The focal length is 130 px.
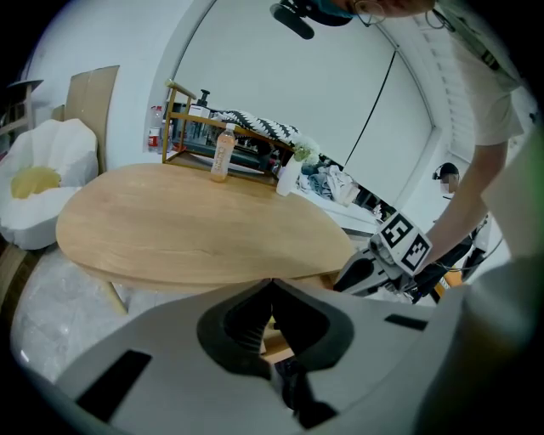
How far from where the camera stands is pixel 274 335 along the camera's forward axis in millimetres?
230

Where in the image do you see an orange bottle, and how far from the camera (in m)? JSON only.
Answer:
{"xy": [223, 154], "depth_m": 0.415}

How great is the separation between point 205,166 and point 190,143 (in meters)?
0.608

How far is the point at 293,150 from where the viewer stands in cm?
57.7

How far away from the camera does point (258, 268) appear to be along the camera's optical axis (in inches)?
9.44

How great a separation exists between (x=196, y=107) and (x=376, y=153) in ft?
6.163

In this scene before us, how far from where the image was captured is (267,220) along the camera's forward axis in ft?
1.285

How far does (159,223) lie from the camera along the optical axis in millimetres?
223

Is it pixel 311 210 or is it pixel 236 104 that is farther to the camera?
pixel 236 104

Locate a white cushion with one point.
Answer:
(64,148)

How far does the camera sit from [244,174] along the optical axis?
0.787 metres

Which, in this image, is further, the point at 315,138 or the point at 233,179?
the point at 315,138

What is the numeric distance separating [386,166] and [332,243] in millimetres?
1926

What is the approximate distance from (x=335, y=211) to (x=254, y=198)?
3.962 ft

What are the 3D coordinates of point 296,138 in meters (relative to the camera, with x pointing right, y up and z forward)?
(0.100, 0.332, 0.484)

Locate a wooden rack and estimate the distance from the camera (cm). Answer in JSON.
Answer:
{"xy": [196, 118], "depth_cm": 39.7}

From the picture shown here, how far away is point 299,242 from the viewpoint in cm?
36.2

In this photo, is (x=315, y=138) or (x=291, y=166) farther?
(x=315, y=138)

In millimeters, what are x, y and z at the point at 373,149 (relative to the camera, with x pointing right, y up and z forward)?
(1238, 835, 1223)

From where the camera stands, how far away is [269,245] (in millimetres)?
306
